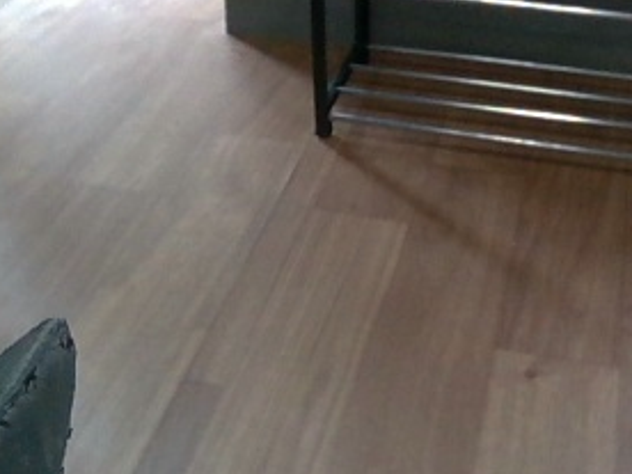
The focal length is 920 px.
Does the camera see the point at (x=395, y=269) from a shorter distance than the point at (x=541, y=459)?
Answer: nope
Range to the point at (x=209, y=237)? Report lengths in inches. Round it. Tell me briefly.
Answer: Estimated at 37 inches.
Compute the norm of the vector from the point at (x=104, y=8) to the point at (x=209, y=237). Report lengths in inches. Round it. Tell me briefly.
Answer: Approximately 23 inches.
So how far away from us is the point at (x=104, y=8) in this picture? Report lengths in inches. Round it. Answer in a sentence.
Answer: Its depth is about 53 inches.
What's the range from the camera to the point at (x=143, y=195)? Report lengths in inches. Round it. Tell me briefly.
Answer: Estimated at 39 inches.
